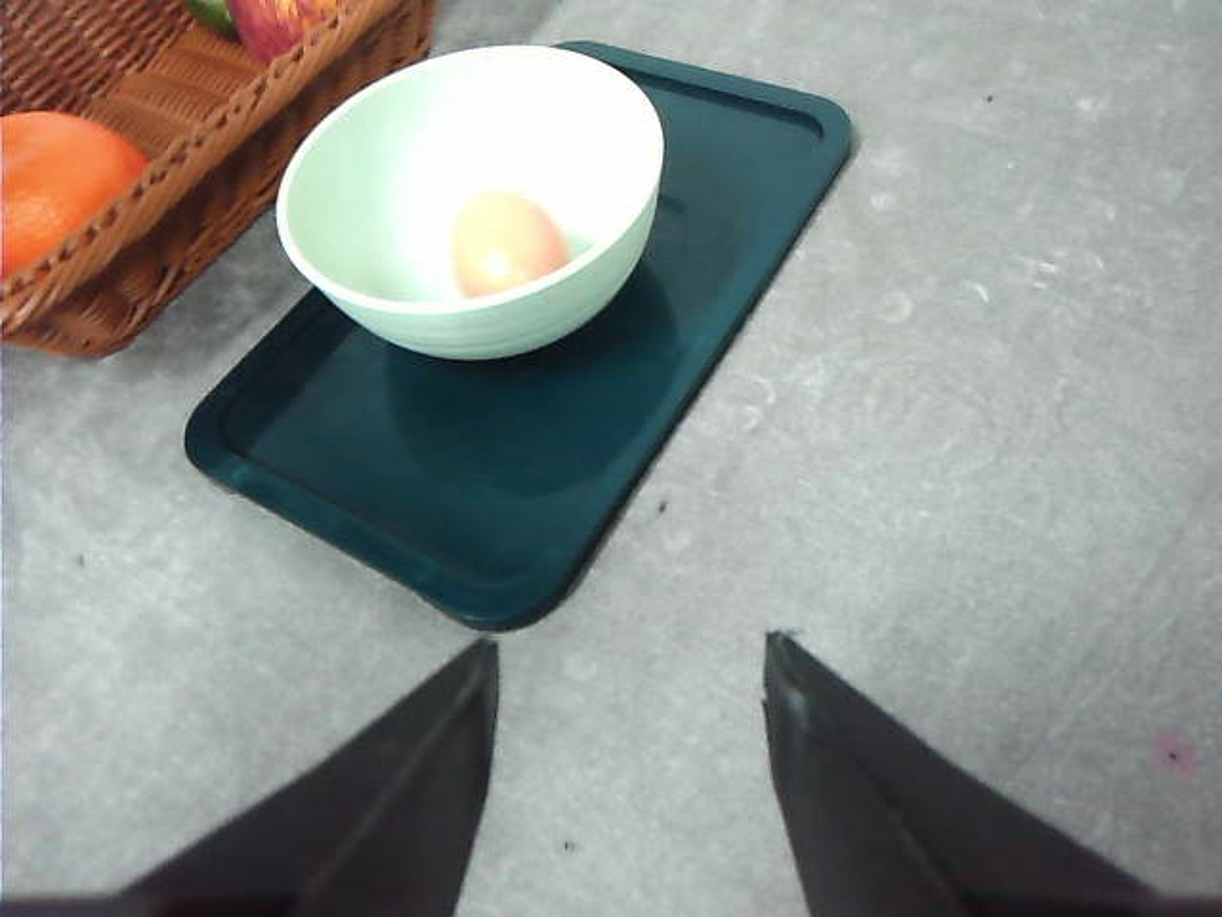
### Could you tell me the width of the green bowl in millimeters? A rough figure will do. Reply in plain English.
The width of the green bowl is 127 mm.

